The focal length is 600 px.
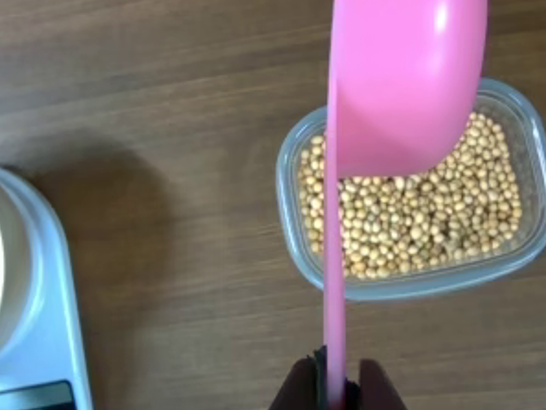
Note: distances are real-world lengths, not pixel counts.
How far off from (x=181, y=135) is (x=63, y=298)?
137 millimetres

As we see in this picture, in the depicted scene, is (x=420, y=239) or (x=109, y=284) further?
(x=109, y=284)

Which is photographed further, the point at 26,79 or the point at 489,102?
the point at 26,79

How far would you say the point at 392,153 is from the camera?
0.118 m

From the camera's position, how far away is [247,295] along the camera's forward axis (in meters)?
0.427

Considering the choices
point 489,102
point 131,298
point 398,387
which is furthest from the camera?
point 131,298

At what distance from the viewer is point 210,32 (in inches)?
17.42

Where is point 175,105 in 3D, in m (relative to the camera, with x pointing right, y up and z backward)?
(-0.070, 0.073, -0.443)

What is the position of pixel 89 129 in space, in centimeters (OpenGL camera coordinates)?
(-13.3, 5.6, -45.2)

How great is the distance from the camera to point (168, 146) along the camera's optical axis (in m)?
0.442

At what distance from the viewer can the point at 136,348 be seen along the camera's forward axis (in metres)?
0.437

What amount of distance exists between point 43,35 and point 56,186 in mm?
115

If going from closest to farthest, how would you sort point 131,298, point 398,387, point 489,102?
point 489,102 < point 398,387 < point 131,298

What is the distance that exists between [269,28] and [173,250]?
0.576ft

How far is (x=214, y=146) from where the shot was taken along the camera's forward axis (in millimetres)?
437

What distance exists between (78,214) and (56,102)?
0.281 feet

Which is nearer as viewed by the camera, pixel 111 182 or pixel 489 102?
pixel 489 102

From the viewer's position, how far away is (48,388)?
0.423 metres

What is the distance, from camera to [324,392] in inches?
3.17

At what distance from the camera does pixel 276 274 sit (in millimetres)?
425

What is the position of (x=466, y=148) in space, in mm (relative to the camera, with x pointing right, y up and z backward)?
(125, 37, -375)

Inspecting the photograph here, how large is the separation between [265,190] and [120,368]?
6.32 inches

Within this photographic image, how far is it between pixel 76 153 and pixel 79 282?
0.093 m
